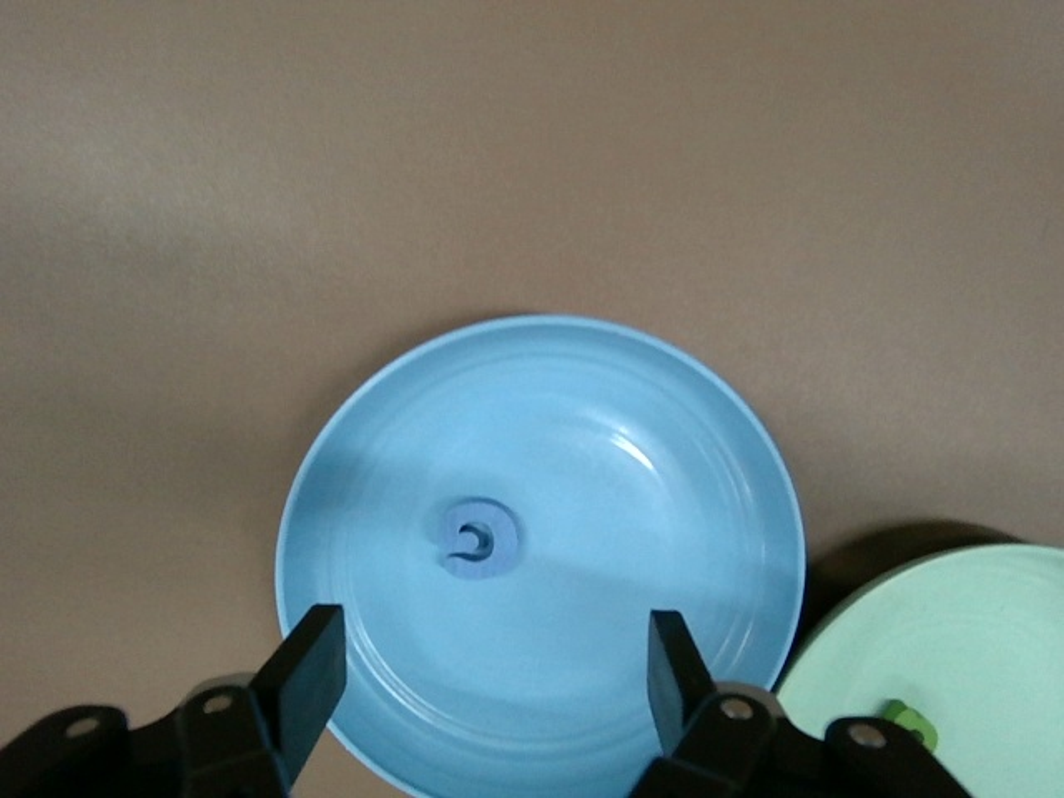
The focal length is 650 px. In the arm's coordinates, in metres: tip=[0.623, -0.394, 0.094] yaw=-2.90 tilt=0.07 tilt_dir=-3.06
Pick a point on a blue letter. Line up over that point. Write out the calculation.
Blue letter: at (481, 537)
Spot straight below the gripper: (494, 545)
Offset right in the image ≈ -0.006 m
Offset up in the image ≈ 0.002 m
Image right, in the arm's axes = (cos(yaw), sin(yaw)) = (cos(-2.90), sin(-2.90)) = (-0.971, -0.239)
Image up, in the arm's axes = (-sin(yaw), cos(yaw)) = (0.239, -0.971)
Move = offset right * image right + offset up * image up = -0.006 * (-0.971, -0.239) + 0.002 * (0.239, -0.971) = (0.006, -0.001) m
Goal = tip + move = (0.623, -0.394) + (0.006, -0.001) = (0.629, -0.395) m
Distance to move = sqrt(0.006^2 + (-0.001)^2) = 0.006 m
Lined up already (within 0.02 m)? 0.006 < 0.02, so yes
